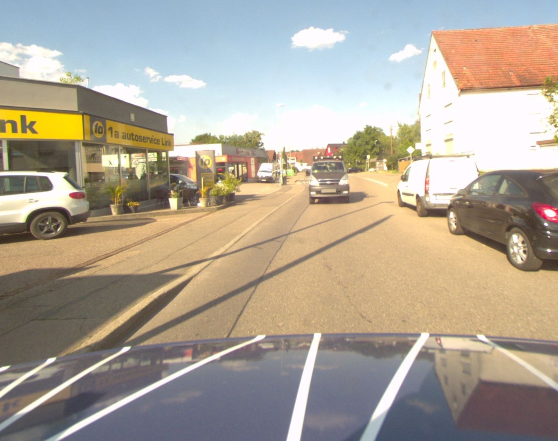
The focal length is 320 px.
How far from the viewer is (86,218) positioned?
906 centimetres

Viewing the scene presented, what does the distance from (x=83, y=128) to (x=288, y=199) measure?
10.4 metres

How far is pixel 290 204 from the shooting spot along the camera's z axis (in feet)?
51.8

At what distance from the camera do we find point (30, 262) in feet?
22.8

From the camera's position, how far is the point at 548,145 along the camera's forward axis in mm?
16765

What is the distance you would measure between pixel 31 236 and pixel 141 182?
31.4ft

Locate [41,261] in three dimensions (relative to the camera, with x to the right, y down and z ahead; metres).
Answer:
(-4.57, 0.71, 7.04)

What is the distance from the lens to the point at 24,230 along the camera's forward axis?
26.9 ft

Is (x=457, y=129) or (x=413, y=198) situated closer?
(x=413, y=198)

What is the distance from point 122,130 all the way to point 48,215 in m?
4.98

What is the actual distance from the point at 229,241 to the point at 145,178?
34.9ft

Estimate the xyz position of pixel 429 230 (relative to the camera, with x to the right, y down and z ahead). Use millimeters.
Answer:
(3804, 247, 7695)

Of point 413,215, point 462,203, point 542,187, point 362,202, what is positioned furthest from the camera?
point 362,202

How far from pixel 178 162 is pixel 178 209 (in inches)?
1089

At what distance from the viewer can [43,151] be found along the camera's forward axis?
1436cm

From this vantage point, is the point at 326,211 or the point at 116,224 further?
the point at 326,211

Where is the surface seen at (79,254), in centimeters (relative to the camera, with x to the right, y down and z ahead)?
(-411, 65, 744)

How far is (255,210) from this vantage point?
43.6ft

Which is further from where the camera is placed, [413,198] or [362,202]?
[362,202]

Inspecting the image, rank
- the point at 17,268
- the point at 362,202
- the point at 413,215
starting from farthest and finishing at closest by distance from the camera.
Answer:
1. the point at 362,202
2. the point at 413,215
3. the point at 17,268

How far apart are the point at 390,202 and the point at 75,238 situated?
11427 mm

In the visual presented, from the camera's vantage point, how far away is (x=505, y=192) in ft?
15.4

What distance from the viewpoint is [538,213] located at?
3909mm
